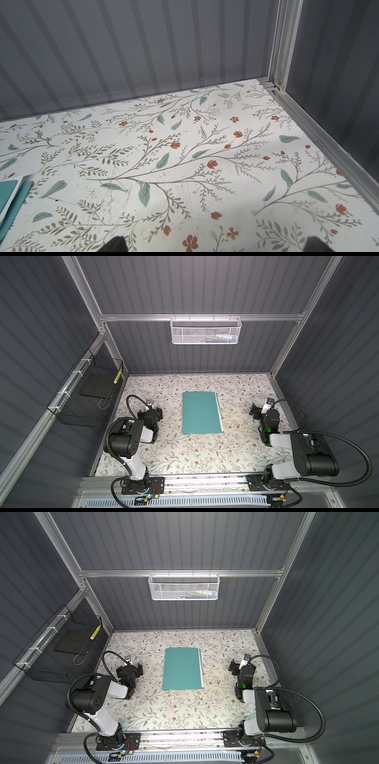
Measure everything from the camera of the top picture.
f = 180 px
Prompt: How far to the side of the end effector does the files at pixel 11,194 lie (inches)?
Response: Left: 10.6 inches.

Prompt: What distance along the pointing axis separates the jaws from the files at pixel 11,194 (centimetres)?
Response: 12.9 centimetres.

